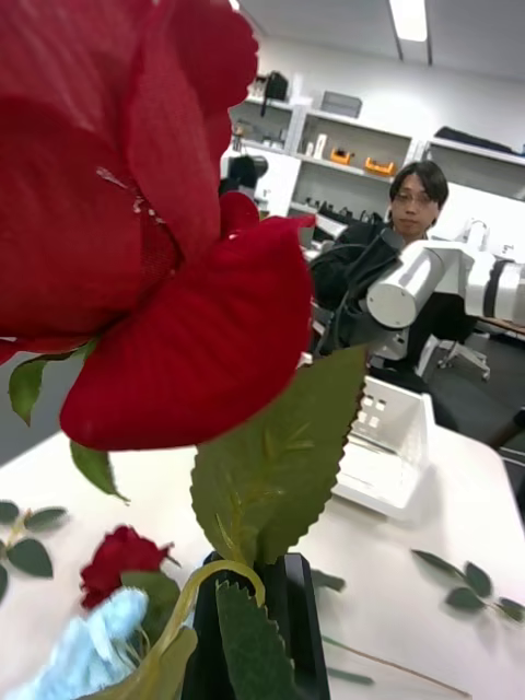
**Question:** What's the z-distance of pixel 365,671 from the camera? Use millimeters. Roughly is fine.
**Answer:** 438

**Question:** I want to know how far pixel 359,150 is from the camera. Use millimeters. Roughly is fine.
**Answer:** 4940

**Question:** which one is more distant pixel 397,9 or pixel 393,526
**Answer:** pixel 397,9

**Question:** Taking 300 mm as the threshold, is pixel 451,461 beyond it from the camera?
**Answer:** Yes

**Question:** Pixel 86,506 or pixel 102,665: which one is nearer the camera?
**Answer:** pixel 102,665

